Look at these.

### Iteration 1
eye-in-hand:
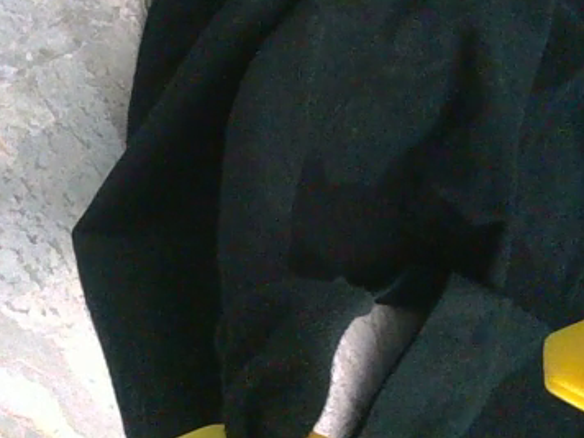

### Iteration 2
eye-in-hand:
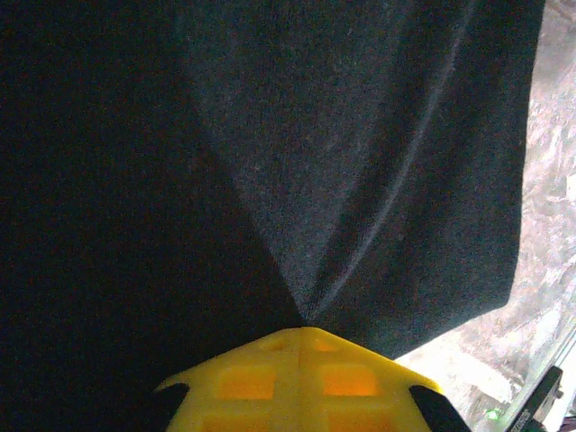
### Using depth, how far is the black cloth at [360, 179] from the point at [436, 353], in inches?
4.1 inches.

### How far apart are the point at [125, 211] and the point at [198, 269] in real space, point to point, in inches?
0.9 inches.

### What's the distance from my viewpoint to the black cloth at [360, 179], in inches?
4.0 inches.

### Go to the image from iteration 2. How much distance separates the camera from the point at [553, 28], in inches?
5.3 inches.

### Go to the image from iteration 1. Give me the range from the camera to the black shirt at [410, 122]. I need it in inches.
10.6 inches.

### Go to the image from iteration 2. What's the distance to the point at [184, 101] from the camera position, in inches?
2.7 inches.

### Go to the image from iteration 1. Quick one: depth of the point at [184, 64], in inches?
7.8 inches.

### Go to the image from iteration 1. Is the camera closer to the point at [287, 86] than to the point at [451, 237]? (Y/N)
Y.

